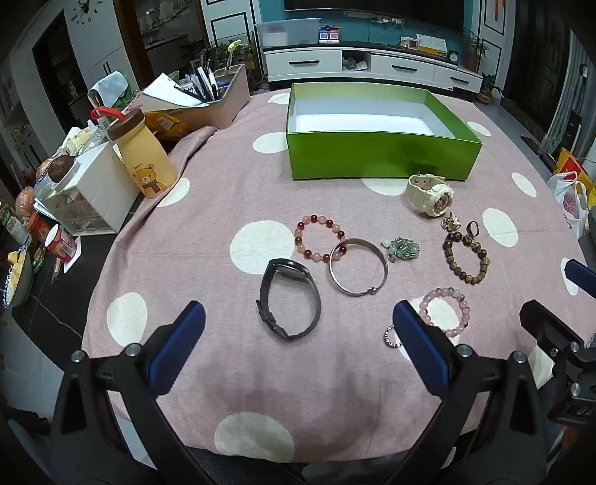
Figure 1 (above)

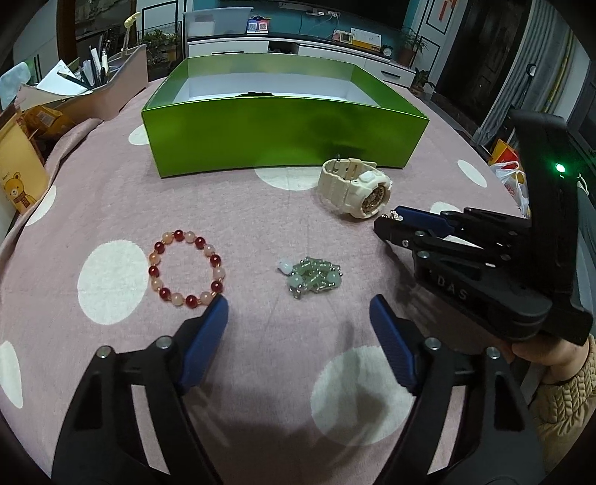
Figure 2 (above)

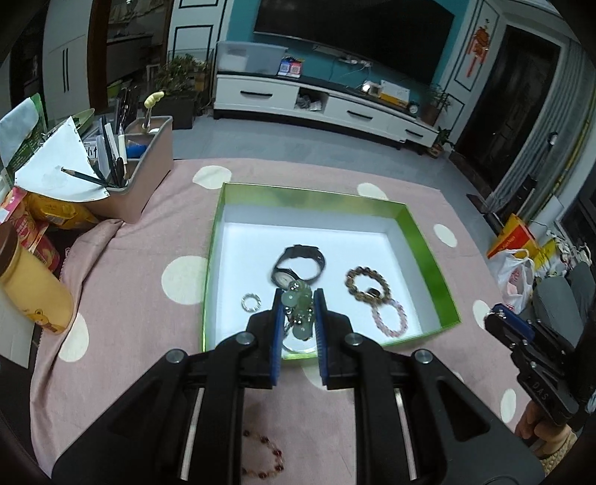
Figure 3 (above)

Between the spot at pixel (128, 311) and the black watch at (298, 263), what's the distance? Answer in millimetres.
around 229 mm
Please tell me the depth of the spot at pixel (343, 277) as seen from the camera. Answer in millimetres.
around 305 mm
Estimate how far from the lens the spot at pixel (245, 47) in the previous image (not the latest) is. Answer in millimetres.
around 1220 mm
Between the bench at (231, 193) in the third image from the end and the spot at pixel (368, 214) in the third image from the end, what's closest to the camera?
the spot at pixel (368, 214) in the third image from the end
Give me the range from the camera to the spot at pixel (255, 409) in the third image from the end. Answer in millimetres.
around 152 mm
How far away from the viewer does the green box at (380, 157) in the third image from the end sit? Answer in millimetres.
around 264 mm
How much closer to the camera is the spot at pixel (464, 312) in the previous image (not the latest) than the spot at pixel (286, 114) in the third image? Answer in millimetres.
1499 mm
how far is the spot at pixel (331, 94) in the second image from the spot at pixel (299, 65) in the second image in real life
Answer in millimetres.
around 82 mm
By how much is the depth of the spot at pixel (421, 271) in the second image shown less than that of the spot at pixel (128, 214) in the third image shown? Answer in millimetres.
156 mm
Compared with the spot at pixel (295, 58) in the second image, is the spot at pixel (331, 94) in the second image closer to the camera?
no
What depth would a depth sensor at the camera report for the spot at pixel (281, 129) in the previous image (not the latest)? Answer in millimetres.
around 178 mm
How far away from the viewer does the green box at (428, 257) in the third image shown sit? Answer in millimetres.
around 278 mm
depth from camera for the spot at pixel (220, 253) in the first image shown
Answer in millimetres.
around 246 mm
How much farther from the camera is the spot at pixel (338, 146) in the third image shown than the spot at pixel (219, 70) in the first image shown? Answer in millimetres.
1183 mm
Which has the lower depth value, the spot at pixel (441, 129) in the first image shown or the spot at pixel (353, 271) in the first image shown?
the spot at pixel (353, 271) in the first image shown
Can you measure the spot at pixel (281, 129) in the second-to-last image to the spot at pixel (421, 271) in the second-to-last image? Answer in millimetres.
around 152 mm
